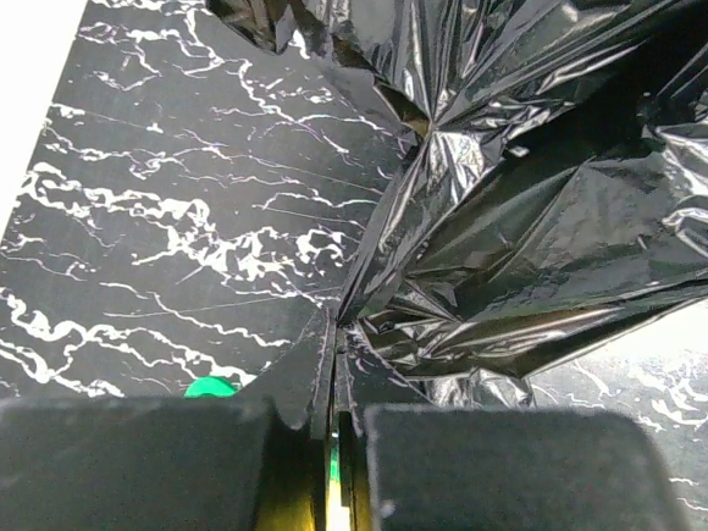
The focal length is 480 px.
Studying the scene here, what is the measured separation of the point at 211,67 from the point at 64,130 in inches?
6.73

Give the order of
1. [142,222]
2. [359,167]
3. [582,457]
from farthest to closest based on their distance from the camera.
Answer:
[142,222]
[359,167]
[582,457]

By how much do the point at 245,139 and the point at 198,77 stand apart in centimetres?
8.6

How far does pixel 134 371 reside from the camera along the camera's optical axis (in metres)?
0.438

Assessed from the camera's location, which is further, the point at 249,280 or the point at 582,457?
the point at 249,280

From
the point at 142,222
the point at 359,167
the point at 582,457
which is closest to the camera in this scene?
the point at 582,457

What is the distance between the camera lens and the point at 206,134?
0.453 m

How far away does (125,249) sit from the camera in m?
0.454

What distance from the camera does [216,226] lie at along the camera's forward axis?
0.441 m

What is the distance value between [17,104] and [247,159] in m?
0.242

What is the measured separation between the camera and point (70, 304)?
45.7 centimetres

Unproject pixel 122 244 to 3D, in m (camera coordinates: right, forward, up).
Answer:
(-0.225, 0.455, 0.020)

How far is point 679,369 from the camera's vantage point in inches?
14.50

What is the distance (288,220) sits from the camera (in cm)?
43.0

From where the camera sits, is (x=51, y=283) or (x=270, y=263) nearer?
(x=270, y=263)

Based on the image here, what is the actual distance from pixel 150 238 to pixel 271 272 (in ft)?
0.418

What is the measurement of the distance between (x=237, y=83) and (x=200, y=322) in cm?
23.1

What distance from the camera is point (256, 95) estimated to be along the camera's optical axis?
17.68 inches

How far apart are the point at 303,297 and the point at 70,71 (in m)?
0.351

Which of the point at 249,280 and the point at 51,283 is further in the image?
the point at 51,283

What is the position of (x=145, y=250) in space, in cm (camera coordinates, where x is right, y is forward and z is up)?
(-20.0, 45.0, 1.4)

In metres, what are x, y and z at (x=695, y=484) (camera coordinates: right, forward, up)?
(0.022, 0.031, -0.014)

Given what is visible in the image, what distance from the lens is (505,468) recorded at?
0.033m
